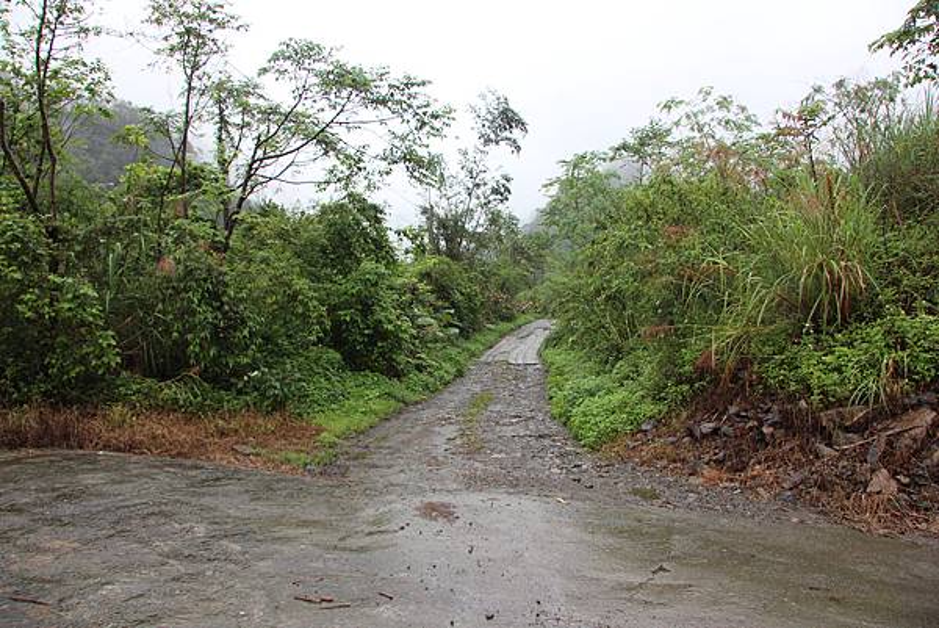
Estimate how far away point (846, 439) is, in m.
5.47
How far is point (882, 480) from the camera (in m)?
5.01
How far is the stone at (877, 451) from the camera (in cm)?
520.3
